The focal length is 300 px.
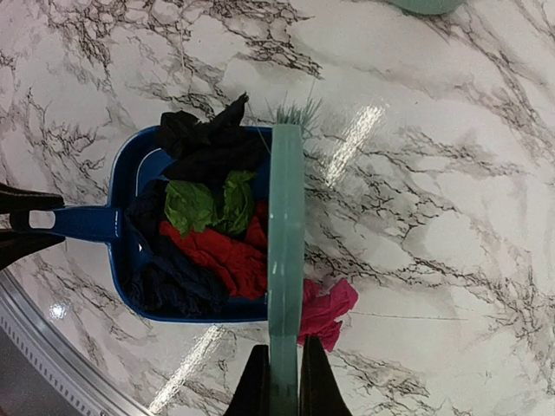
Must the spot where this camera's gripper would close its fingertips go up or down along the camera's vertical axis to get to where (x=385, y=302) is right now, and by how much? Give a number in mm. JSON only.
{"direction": "down", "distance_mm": 27}

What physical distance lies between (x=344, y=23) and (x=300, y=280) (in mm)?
222

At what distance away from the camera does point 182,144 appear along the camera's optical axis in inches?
5.99

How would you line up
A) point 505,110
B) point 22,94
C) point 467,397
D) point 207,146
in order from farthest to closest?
point 22,94
point 467,397
point 505,110
point 207,146

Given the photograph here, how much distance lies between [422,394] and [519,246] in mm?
166

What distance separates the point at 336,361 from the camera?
0.23 m

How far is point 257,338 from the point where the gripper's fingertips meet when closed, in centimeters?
16.1

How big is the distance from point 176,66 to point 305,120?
12.4 centimetres

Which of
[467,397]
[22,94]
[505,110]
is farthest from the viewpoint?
[22,94]

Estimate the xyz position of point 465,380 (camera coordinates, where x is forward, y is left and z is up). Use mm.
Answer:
(215, -191, -171)

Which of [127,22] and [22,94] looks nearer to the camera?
[127,22]

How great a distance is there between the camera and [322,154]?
222 millimetres

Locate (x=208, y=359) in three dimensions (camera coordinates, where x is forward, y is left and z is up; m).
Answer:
(0.250, 0.057, -0.143)

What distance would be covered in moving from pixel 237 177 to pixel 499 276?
23.8 cm

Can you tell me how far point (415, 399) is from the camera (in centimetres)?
22.4

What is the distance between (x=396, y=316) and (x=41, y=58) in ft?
1.55

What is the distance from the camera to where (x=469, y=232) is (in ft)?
0.68

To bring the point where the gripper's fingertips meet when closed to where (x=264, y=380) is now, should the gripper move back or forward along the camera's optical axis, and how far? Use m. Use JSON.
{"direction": "back", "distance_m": 0.021}

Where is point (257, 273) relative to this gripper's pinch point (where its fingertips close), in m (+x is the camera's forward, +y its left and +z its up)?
(0.075, 0.009, 0.013)

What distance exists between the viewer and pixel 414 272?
0.22 metres

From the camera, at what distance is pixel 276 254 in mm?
78

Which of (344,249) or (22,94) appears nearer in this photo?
(344,249)

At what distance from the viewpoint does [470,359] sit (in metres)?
0.21

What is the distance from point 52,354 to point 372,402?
39.1 centimetres

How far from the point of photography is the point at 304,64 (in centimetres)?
21.9

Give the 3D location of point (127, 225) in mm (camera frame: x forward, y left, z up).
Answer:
(160, 82, -12)
